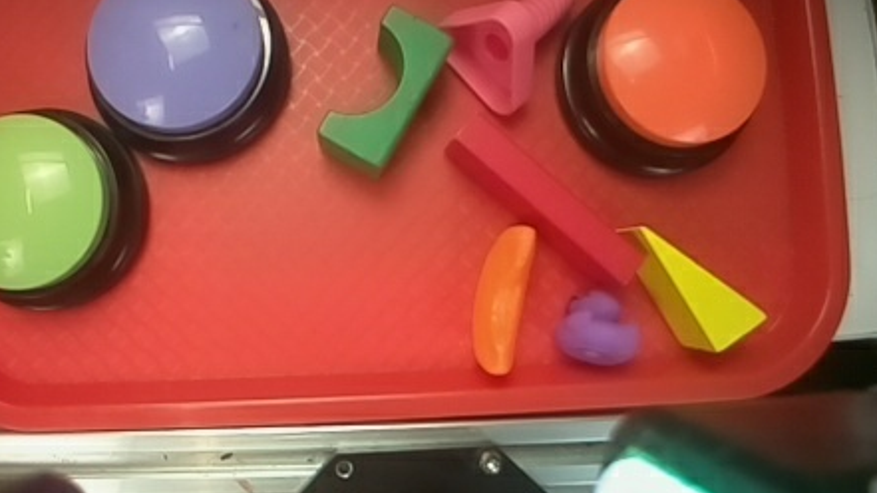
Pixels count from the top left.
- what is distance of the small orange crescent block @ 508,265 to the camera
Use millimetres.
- 271 millimetres
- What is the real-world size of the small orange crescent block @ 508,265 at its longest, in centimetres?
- 6.1 centimetres
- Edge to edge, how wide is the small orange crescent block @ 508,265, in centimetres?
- 2.0 centimetres
